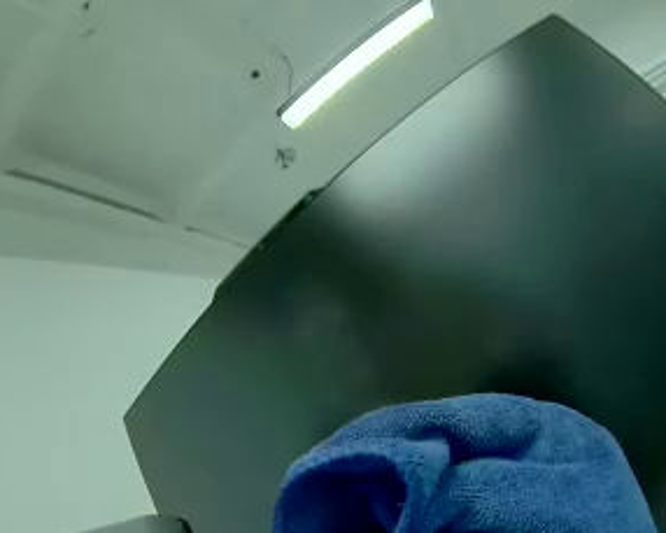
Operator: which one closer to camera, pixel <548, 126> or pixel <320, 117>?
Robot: pixel <548, 126>
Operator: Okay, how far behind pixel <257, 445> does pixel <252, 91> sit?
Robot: approximately 2468mm
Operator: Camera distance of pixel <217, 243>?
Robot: approximately 3520mm
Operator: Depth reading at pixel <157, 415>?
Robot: approximately 320mm
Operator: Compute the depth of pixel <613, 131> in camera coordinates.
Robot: approximately 162mm
